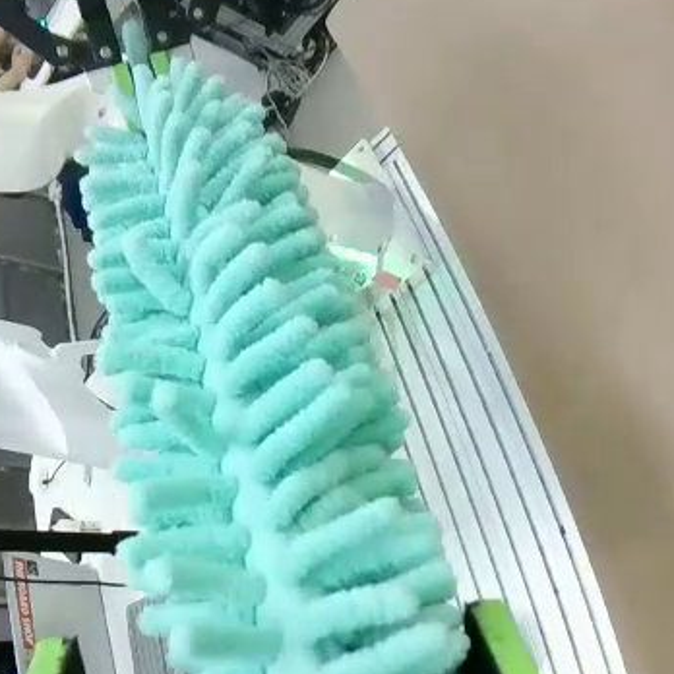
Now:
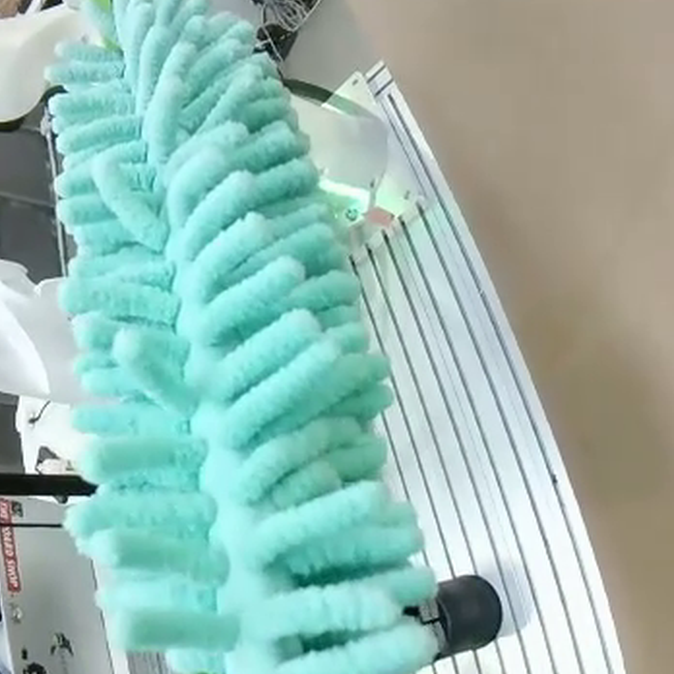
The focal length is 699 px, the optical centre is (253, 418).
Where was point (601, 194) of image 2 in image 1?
[600, 253]
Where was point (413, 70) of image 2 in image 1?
[418, 137]
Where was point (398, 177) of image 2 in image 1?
[404, 241]
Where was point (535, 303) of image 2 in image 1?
[540, 360]
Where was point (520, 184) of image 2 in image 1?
[522, 246]
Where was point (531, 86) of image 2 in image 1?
[531, 150]
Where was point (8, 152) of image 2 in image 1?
[16, 216]
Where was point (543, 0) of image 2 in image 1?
[541, 66]
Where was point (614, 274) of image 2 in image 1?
[615, 329]
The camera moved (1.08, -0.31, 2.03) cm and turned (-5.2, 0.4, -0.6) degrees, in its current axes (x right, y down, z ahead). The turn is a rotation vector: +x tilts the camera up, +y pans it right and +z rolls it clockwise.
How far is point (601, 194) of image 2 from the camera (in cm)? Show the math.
In image 1: (600, 253)
Lens distortion: too large to triangulate
Depth ≈ 47.3 cm
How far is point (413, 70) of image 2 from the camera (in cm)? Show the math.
In image 1: (418, 137)
Lens distortion: too large to triangulate
Depth ≈ 62.3 cm
